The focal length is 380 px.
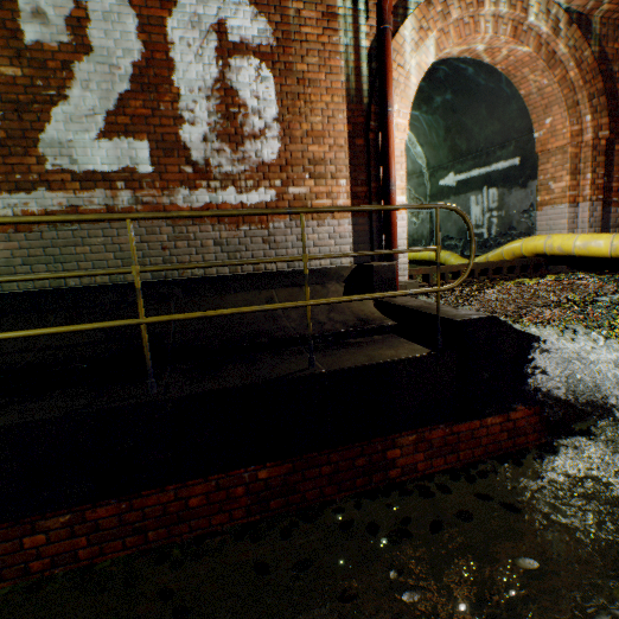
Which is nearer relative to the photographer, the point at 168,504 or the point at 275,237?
the point at 168,504

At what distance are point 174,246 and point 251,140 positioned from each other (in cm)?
168

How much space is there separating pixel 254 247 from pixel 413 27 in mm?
3736

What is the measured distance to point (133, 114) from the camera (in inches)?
177

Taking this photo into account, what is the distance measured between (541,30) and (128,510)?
8207 millimetres

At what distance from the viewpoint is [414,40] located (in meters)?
5.15

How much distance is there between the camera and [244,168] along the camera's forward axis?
4924mm

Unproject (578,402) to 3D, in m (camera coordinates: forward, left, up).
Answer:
(4.33, -3.14, -1.08)

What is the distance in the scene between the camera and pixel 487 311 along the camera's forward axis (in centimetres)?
602

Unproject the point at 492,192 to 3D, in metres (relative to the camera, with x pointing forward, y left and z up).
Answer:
(9.01, -4.46, 2.85)

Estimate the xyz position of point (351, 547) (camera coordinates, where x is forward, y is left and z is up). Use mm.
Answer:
(3527, -396, -2186)

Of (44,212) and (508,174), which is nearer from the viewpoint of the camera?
(44,212)

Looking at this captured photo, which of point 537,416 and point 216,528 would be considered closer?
point 216,528

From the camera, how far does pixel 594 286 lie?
624 centimetres

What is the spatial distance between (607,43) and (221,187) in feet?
22.9

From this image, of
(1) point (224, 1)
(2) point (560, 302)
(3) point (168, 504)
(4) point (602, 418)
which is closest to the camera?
(3) point (168, 504)

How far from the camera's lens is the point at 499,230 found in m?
8.96

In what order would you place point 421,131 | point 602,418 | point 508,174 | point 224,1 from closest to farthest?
1. point 602,418
2. point 224,1
3. point 508,174
4. point 421,131

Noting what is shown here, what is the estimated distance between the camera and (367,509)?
11.5 ft

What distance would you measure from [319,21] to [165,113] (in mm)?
2353

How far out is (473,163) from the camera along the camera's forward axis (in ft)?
30.9

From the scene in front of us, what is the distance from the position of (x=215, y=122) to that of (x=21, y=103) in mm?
2028

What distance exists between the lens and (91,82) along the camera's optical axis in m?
4.35
